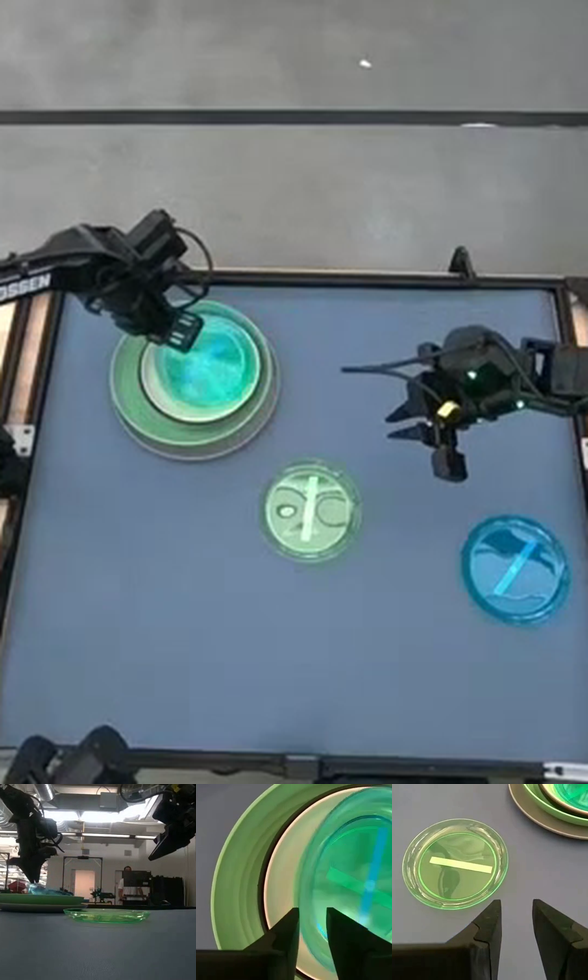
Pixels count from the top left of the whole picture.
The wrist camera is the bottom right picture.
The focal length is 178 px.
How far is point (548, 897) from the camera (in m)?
0.253
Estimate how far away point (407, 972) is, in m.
0.037
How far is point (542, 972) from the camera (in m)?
0.212
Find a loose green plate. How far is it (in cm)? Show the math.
Pixel: (456, 864)
Edge pixels: (402, 864), (507, 864)
Span in pixels = 507 - 402 = 105 px
Physical span ≈ 16.4 cm
Distance = focal length × physical span / span in pixels = 178 × 16.4 / 105 = 27.8 cm
